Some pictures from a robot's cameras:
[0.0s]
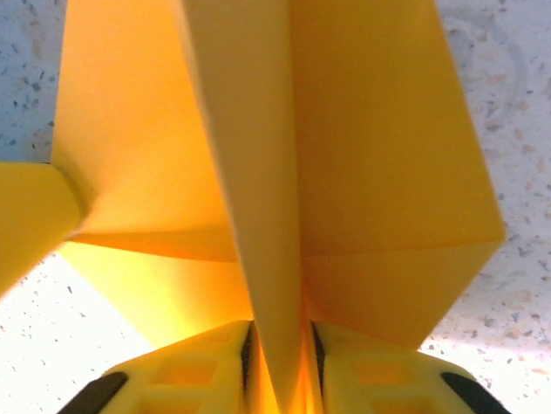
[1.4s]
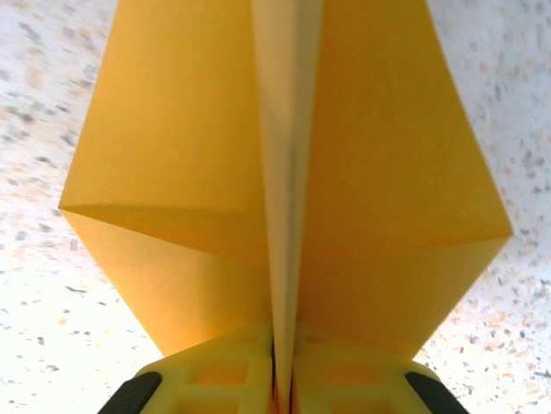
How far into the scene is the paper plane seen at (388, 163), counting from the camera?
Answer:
82 mm
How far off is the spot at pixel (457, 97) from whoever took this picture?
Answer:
80 mm
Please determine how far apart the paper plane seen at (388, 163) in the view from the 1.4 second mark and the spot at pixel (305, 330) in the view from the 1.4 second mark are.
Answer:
45 mm
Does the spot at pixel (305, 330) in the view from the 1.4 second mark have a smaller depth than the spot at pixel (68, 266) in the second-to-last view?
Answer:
Yes
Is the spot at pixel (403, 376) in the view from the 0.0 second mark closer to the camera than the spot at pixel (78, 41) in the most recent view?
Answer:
Yes
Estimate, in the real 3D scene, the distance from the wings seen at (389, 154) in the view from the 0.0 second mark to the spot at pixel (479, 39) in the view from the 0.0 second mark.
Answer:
29 mm
